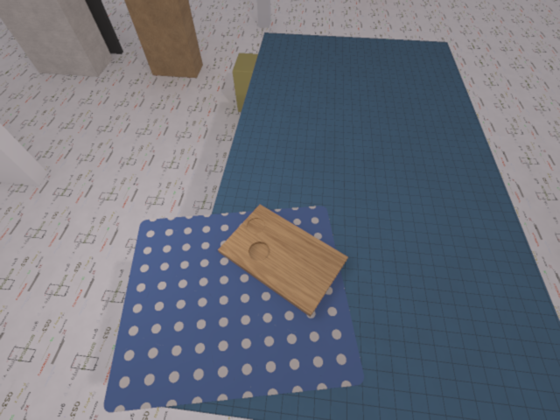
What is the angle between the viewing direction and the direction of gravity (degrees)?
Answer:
Around 34°
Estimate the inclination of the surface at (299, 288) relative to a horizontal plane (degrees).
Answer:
Around 0°
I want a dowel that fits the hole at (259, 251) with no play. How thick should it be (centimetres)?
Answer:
Around 4.2 cm
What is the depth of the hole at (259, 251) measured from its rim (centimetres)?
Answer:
Around 0.8 cm
